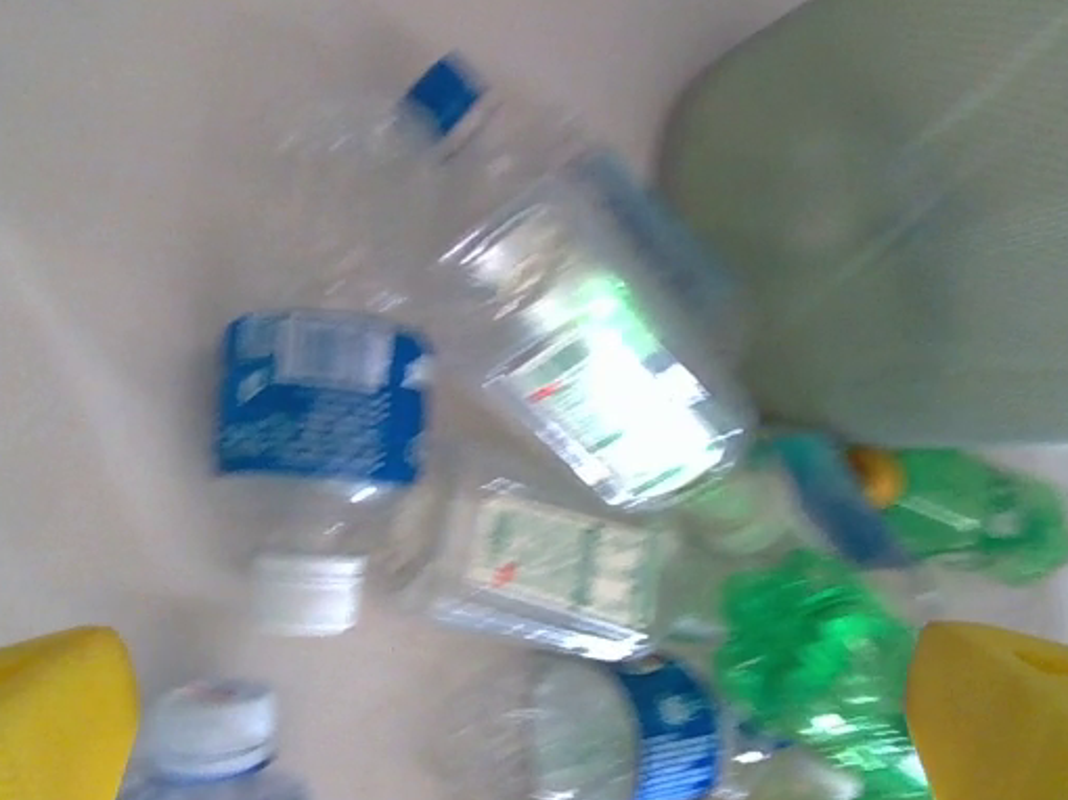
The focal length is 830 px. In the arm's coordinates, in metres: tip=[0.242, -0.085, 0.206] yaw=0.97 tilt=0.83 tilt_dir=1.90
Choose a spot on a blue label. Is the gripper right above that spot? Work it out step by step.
Blue label: at (321, 384)
Where the gripper would land: (179, 574)
Gap right in the image ≈ 0.023 m
Gap up in the image ≈ 0.053 m
Image right, in the arm's axes = (cos(yaw), sin(yaw)) = (cos(0.97), sin(0.97)) = (0.565, 0.825)
Image up, in the arm's axes = (-sin(yaw), cos(yaw)) = (-0.825, 0.565)
Move = gap right · image right + gap up · image up = 0.023 · (0.565, 0.825) + 0.053 · (-0.825, 0.565) = (-0.031, 0.049) m
Goal = tip + move = (0.242, -0.085) + (-0.031, 0.049) = (0.211, -0.036) m
Distance to move = √((-0.031)² + 0.049²) = 0.058 m
Lined up (within 0.02 m)? 0.058 ≥ 0.02, so no
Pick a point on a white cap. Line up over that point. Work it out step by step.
White cap: at (302, 593)
Where the gripper would land: (179, 574)
Gap right in the image ≈ 0.026 m
Gap up in the image ≈ -0.004 m
Image right, in the arm's axes = (cos(yaw), sin(yaw)) = (cos(0.97), sin(0.97)) = (0.565, 0.825)
Image up, in the arm's axes = (-sin(yaw), cos(yaw)) = (-0.825, 0.565)
Move = gap right · image right + gap up · image up = 0.026 · (0.565, 0.825) + (-0.004) · (-0.825, 0.565) = (0.018, 0.019) m
Goal = tip + move = (0.242, -0.085) + (0.018, 0.019) = (0.260, -0.066) m
Distance to move = √(0.018² + 0.019²) = 0.026 m
Lined up already (within 0.02 m)? 0.026 ≥ 0.02, so no
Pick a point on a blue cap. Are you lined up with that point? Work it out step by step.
Blue cap: at (447, 91)
Where the gripper would land: (179, 574)
Gap right in the image ≈ 0.069 m
Gap up in the image ≈ 0.159 m
Image right, in the arm's axes = (cos(yaw), sin(yaw)) = (cos(0.97), sin(0.97)) = (0.565, 0.825)
Image up, in the arm's axes = (-sin(yaw), cos(yaw)) = (-0.825, 0.565)
Move = gap right · image right + gap up · image up = 0.069 · (0.565, 0.825) + 0.159 · (-0.825, 0.565) = (-0.092, 0.147) m
Goal = tip + move = (0.242, -0.085) + (-0.092, 0.147) = (0.150, 0.062) m
Distance to move = √((-0.092)² + 0.147²) = 0.173 m
Lined up (within 0.02 m)? 0.173 ≥ 0.02, so no
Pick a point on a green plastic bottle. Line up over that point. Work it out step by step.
Green plastic bottle: at (991, 520)
Where the gripper would land: (179, 574)
Gap right in the image ≈ 0.353 m
Gap up in the image ≈ 0.010 m
Image right, in the arm's axes = (cos(yaw), sin(yaw)) = (cos(0.97), sin(0.97)) = (0.565, 0.825)
Image up, in the arm's axes = (-sin(yaw), cos(yaw)) = (-0.825, 0.565)
Move = gap right · image right + gap up · image up = 0.353 · (0.565, 0.825) + 0.010 · (-0.825, 0.565) = (0.191, 0.297) m
Goal = tip + move = (0.242, -0.085) + (0.191, 0.297) = (0.433, 0.212) m
Distance to move = √(0.191² + 0.297²) = 0.353 m
Lined up already (within 0.02 m)? 0.353 ≥ 0.02, so no
